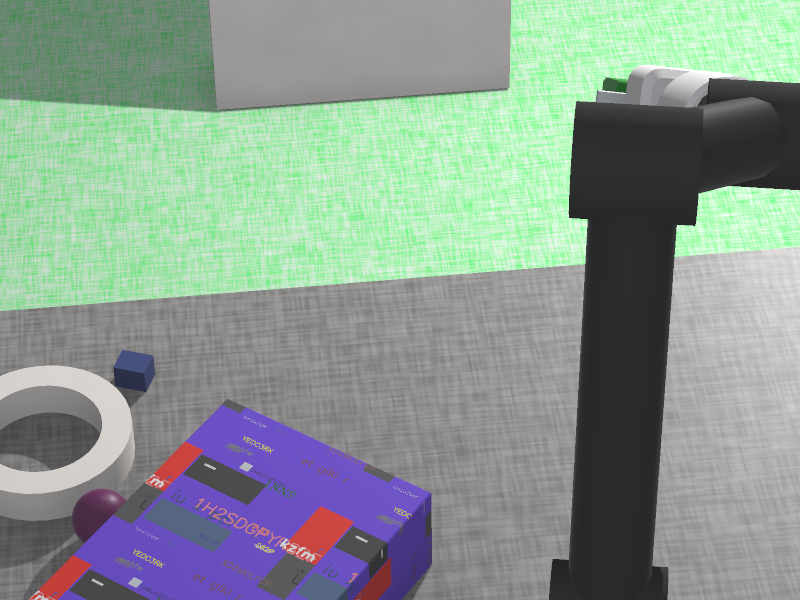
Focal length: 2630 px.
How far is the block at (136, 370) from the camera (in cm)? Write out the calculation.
Physical size ≈ 2.7 cm
Opposite edges: (114, 366), (154, 374)
Size in the image = √((154 - 114)² + (374 - 366)²) = 41 px
Depth = focal length · physical size / size in the image = 2630 · 2.7 / 41 = 173.2 cm
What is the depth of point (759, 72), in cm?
308.4
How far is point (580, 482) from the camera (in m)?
1.282
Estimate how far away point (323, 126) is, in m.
3.019
